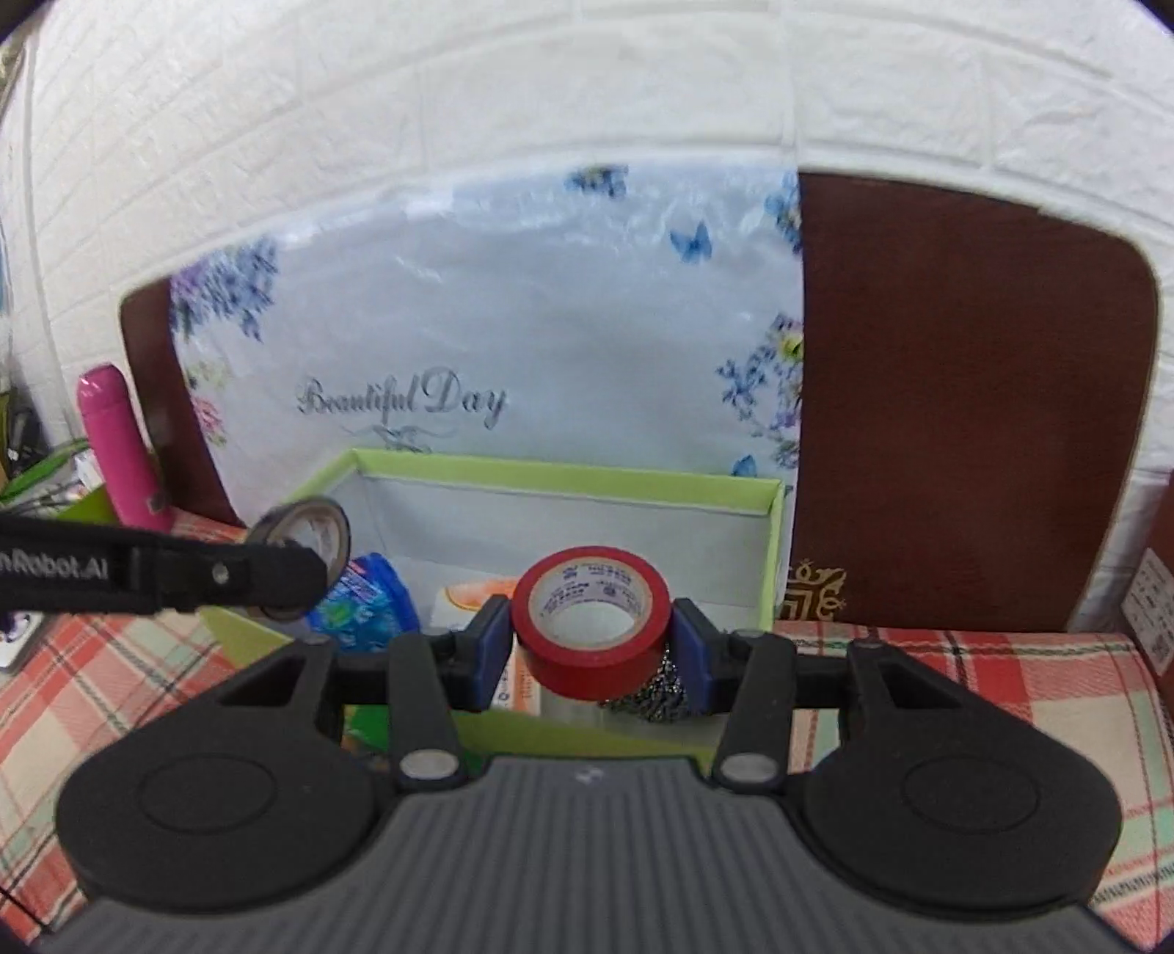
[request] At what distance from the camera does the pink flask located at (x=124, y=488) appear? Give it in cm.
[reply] 41.6 cm
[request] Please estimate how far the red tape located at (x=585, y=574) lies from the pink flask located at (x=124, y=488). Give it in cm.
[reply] 55.4 cm
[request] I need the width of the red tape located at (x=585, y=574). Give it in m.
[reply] 0.038 m
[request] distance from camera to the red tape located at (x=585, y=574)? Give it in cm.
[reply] 14.8 cm
